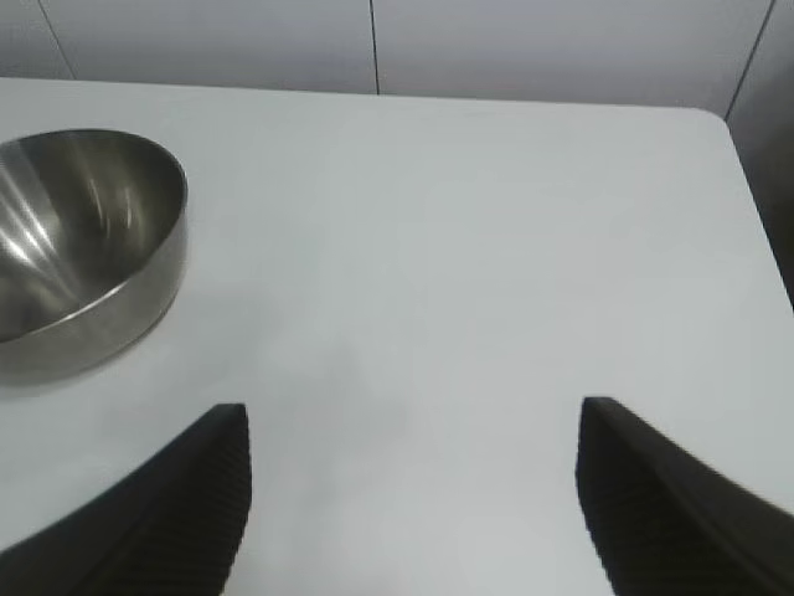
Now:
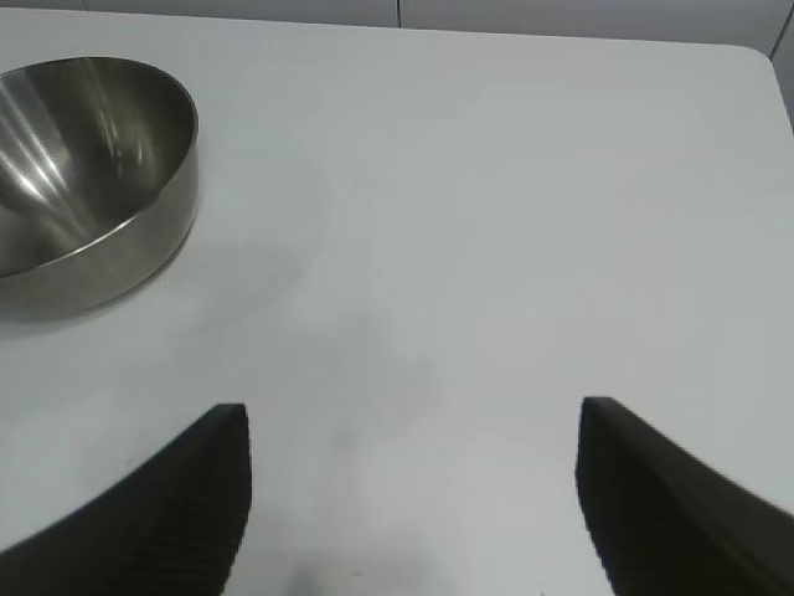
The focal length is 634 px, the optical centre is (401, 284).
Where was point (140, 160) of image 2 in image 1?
[129, 224]
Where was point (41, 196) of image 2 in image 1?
[29, 260]
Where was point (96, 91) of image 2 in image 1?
[86, 159]
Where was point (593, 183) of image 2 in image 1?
[563, 239]
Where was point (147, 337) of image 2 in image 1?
[135, 397]
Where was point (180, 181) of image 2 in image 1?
[170, 246]
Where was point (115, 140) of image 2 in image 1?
[105, 206]
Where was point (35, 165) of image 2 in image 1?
[24, 230]
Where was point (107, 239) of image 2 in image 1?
[100, 304]
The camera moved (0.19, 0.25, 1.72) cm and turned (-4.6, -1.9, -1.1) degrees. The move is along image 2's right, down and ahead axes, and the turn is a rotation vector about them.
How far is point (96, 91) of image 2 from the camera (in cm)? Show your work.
Match in image 1: (86, 159)
Lens distortion: small
Without the rotation = (86, 159) rotated by (4.6, 1.9, 1.1) degrees = (109, 102)
Parallax in x = 109 − 96 = 13 px
Pixels from centre = 109 − 401 = -292 px
Depth = (focal length × move right − pixels from centre × move ahead) ÷ parallax = (634 × 0.19 − (-292) × 1.72) ÷ 13 = (120.46 − (-502.24)) ÷ 13 = 622.7 ÷ 13 = 47.9 cm
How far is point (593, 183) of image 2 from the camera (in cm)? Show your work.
Match in image 1: (563, 239)
Lens distortion: small
Without the rotation = (563, 239) rotated by (4.6, 1.9, 1.1) degrees = (588, 190)
Parallax in y = 190 − 183 = 7 px, too small to triangulate
Depth by eye ≈ 48.7 cm
